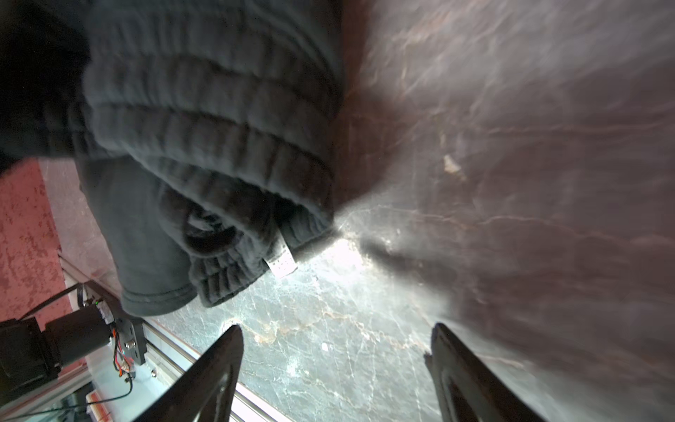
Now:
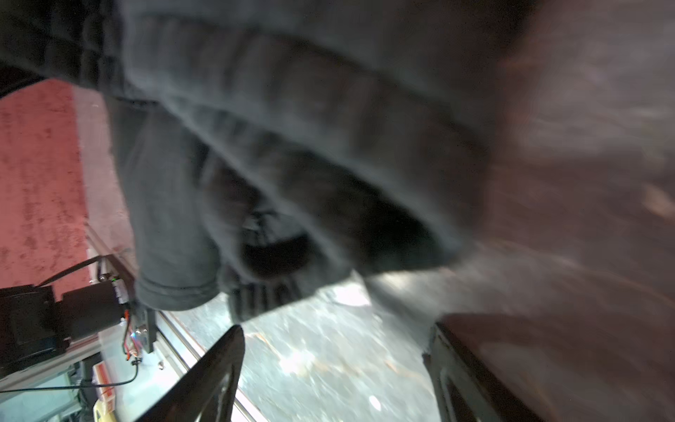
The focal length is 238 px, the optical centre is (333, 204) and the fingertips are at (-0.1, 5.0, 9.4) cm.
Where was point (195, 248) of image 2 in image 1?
[170, 256]
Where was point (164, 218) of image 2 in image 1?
[138, 236]
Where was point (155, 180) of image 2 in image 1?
[127, 206]
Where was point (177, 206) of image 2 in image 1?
[148, 224]
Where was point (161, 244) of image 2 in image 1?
[138, 259]
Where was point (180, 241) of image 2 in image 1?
[156, 253]
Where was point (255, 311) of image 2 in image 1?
[219, 293]
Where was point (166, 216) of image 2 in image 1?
[140, 234]
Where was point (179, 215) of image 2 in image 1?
[151, 231]
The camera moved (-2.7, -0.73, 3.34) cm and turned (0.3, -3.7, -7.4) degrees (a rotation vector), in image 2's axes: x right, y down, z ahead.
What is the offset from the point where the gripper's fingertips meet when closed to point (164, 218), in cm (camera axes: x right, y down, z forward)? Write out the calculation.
Match in image 1: (138, 236)
Lens distortion: small
Corrected for the turn = (138, 236) rotated by (-0.3, 3.7, 7.4) degrees = (160, 212)
Parallax in y = 212 - 218 = -6 px, too small to triangulate
Depth ~ 13.0 cm
Right of the camera = (x - centre x) * depth / focal length = (164 - 333) * 13.0 / 238 = -9.2 cm
Down from the camera = (y - centre y) * depth / focal length = (218 - 204) * 13.0 / 238 = 0.8 cm
Offset = (right, down, depth) - fingertips = (-9.2, 0.8, 13.0) - (-0.1, 5.0, 9.4) = (-9.1, -4.2, 3.6) cm
If I closed now, would that point be between the fingertips? no
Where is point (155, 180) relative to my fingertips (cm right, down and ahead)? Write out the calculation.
Match in image 1: (127, 206)
Lens distortion: small
Corrected for the turn = (127, 206) rotated by (-0.3, 3.7, 7.4) degrees = (154, 183)
Parallax in y = 183 - 180 = 3 px, too small to triangulate
Depth ~ 12.5 cm
Right of the camera = (x - centre x) * depth / focal length = (155 - 333) * 12.5 / 238 = -9.3 cm
Down from the camera = (y - centre y) * depth / focal length = (180 - 204) * 12.5 / 238 = -1.3 cm
Offset = (right, down, depth) - fingertips = (-9.3, -1.3, 12.5) - (-0.1, 5.0, 9.4) = (-9.2, -6.3, 3.1) cm
If I closed now, would that point be between the fingertips? no
